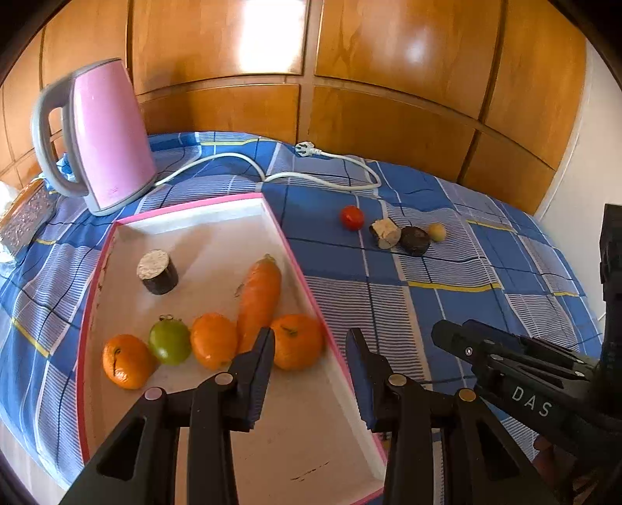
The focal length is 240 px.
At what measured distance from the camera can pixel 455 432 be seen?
51mm

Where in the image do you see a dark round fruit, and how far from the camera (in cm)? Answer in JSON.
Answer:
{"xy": [415, 241], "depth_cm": 25.7}

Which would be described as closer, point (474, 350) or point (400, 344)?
point (474, 350)

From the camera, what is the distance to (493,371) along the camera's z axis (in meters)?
0.068

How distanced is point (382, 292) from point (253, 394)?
17.6 centimetres

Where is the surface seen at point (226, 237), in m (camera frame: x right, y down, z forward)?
(-0.088, -0.036, 0.242)

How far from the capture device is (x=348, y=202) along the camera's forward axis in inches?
11.94

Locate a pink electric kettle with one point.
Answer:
(105, 136)

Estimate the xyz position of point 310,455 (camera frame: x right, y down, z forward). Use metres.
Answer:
(0.001, 0.117, 0.118)

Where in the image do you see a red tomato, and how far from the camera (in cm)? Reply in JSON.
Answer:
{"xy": [352, 218], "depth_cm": 27.3}

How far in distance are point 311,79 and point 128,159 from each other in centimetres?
33.8

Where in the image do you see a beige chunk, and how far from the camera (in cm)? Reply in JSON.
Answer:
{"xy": [385, 233], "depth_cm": 25.3}

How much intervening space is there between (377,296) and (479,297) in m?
0.136

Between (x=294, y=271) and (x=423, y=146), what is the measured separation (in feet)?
1.410

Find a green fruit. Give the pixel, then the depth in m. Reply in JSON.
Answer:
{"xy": [170, 342], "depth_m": 0.135}

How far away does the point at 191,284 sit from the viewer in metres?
0.198

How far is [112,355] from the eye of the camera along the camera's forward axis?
0.362 feet

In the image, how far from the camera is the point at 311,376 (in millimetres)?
157

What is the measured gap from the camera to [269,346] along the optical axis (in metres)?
0.108

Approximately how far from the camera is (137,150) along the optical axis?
254 mm

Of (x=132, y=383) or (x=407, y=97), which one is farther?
(x=407, y=97)

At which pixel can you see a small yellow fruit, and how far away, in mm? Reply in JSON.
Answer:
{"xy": [436, 231], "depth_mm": 282}
